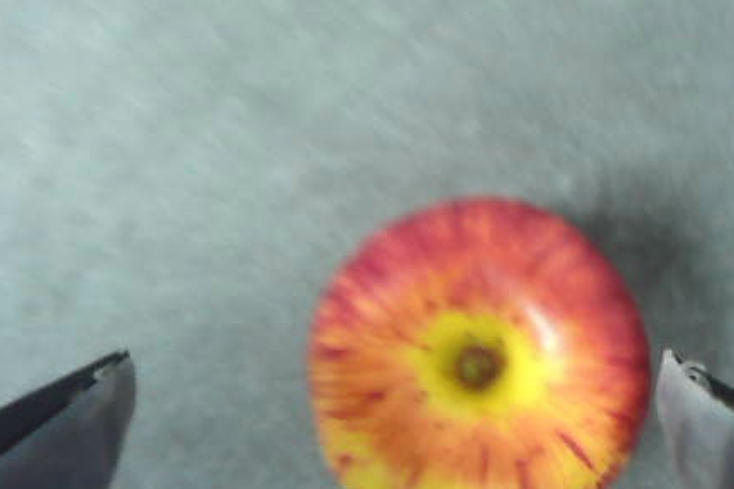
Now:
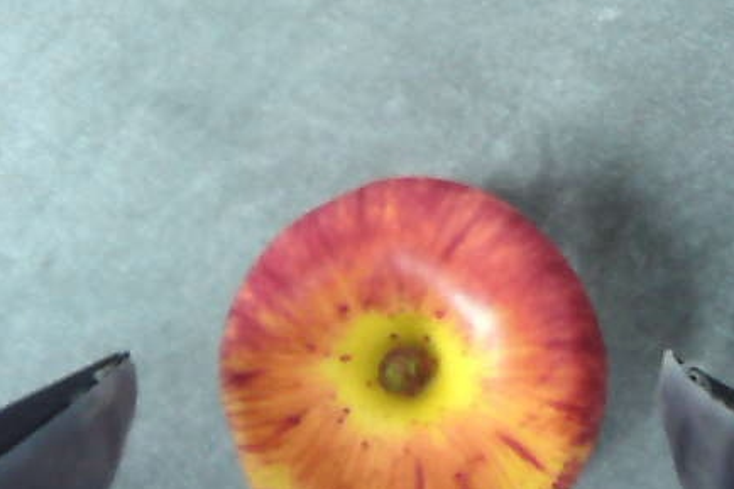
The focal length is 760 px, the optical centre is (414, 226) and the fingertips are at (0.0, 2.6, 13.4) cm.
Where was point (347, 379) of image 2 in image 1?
[426, 367]
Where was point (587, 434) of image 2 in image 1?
[630, 443]
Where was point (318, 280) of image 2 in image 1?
[413, 277]
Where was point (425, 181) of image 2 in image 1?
[515, 205]
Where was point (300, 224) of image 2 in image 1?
[400, 226]
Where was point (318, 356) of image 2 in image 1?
[404, 343]
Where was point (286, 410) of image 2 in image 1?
[372, 386]
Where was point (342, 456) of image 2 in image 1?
[418, 431]
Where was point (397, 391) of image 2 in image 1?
[468, 383]
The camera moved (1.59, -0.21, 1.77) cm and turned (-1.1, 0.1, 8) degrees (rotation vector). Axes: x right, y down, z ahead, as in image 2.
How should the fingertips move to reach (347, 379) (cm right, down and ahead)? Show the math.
Same point in image 1: (426, 367)
Lens distortion: small
With the camera's turn undone = (426, 367) rotated by (1.1, -0.1, -8) degrees = (443, 349)
Shift in x = 443 - 347 = 96 px
Pixels from centre = 443 - 414 = 29 px
Depth = (focal length · move right - pixels from centre · move ahead) / shift = (760 · 1.59 - 29 · 1.77) / 96 = (1208.4 - 51.33) / 96 = 1157.07 / 96 = 12.1 cm
Right of the camera = (x - centre x) · depth / focal length = (347 - 414) · 12.1 / 760 = -1.1 cm
Down from the camera = (y - centre y) · depth / focal length = (379 - 226) · 12.1 / 760 = 2.4 cm
Offset = (right, down, depth) - fingertips = (-1.1, 2.4, 12.1) - (0.0, 2.6, 13.4) = (-1.1, -0.2, -1.3) cm
Would the fingertips close on that exact spot? yes
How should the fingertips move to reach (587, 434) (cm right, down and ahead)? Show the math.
Same point in image 1: (630, 443)
Lens distortion: small
With the camera's turn undone = (630, 443) rotated by (1.1, -0.1, -8) degrees = (654, 395)
Shift in x = 654 - 587 = 67 px
Pixels from centre = 654 - 414 = 240 px
Depth = (focal length · move right - pixels from centre · move ahead) / shift = (760 · 1.59 - 240 · 1.77) / 67 = (1208.4 - 424.8) / 67 = 783.6 / 67 = 11.7 cm
Right of the camera = (x - centre x) · depth / focal length = (587 - 414) · 11.7 / 760 = 2.7 cm
Down from the camera = (y - centre y) · depth / focal length = (434 - 226) · 11.7 / 760 = 3.2 cm
Offset = (right, down, depth) - fingertips = (2.7, 3.2, 11.7) - (0.0, 2.6, 13.4) = (2.7, 0.6, -1.7) cm
Would the fingertips close on that exact spot? maybe
